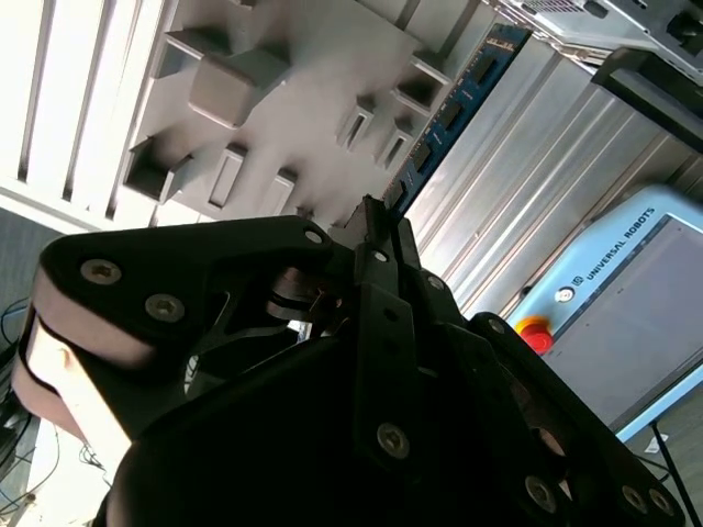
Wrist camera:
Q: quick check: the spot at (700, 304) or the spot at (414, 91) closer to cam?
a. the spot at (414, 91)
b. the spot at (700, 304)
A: a
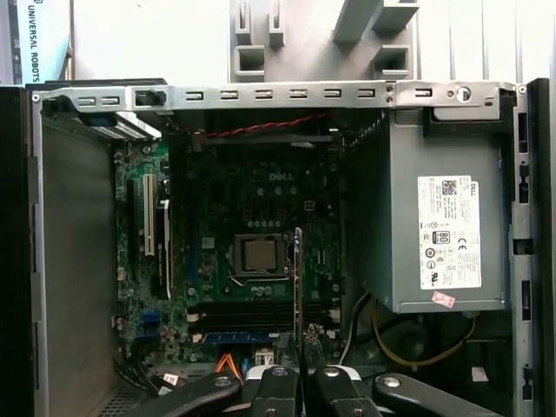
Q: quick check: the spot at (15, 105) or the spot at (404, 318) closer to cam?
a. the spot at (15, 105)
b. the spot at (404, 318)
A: a
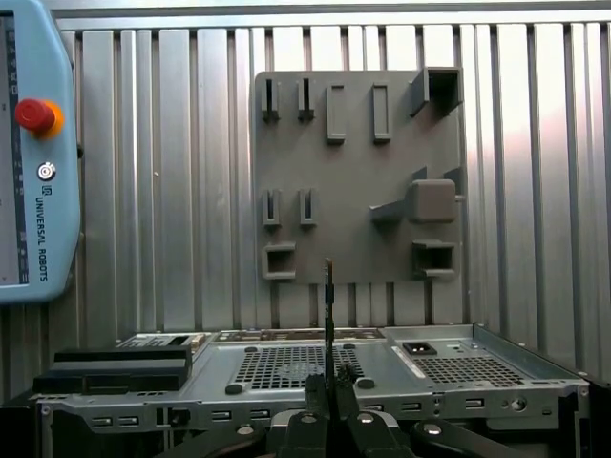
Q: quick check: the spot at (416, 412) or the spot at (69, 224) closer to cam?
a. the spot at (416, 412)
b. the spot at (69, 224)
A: a
